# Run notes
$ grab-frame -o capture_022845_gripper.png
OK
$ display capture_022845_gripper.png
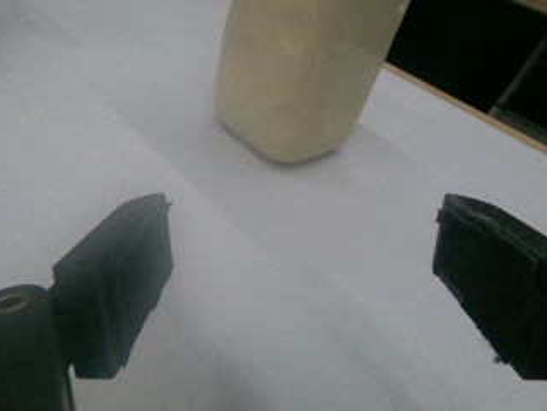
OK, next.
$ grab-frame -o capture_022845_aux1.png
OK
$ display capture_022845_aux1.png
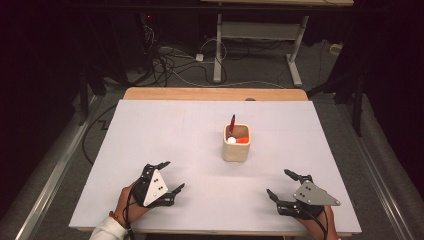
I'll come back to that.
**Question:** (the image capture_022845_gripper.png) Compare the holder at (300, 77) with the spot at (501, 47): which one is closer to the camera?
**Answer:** holder at (300, 77)

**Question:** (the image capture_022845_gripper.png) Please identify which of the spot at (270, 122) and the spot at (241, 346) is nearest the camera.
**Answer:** spot at (241, 346)

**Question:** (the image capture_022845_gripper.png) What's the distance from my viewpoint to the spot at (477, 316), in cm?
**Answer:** 8.3

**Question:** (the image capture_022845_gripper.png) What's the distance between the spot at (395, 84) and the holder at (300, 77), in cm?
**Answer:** 26.8

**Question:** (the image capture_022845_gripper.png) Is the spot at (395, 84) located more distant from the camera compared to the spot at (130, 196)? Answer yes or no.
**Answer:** Yes.

